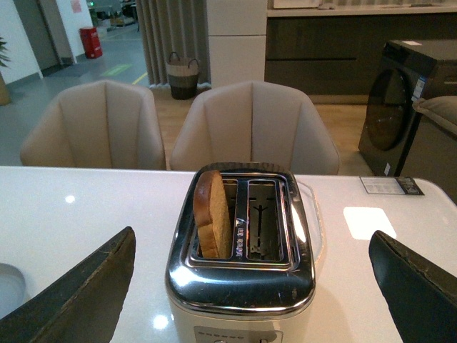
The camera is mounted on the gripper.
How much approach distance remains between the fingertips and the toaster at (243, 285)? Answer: 105 mm
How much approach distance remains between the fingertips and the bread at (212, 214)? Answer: 172 mm
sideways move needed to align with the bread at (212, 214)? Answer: 26 mm to the left
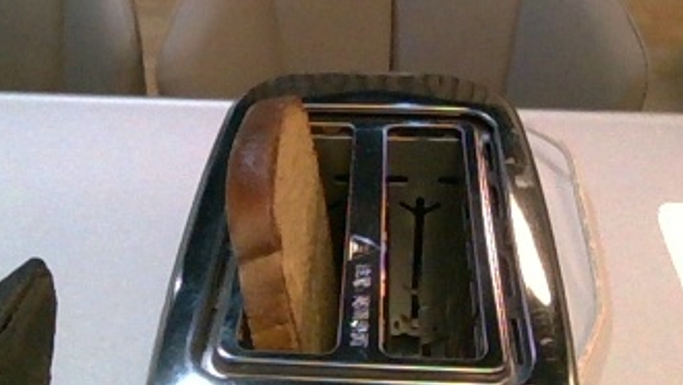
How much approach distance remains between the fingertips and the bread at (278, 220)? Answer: 171 mm
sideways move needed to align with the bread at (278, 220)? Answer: 26 mm to the left
